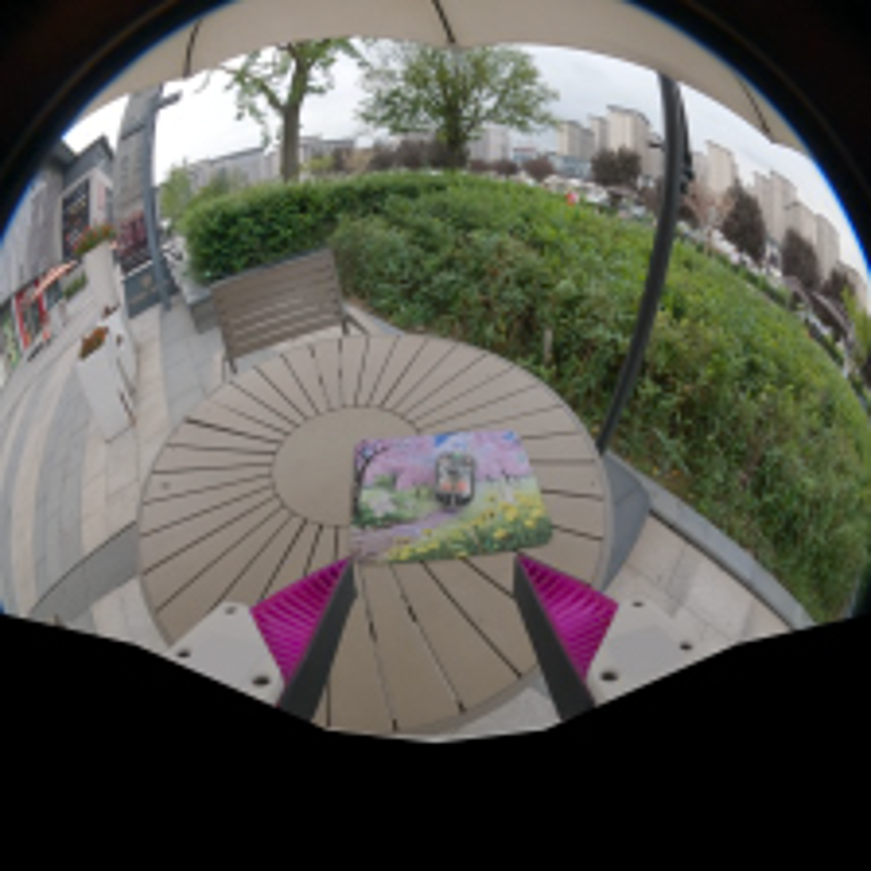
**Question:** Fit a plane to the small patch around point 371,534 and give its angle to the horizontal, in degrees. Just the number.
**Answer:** 1

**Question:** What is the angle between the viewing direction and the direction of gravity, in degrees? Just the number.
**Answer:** 46

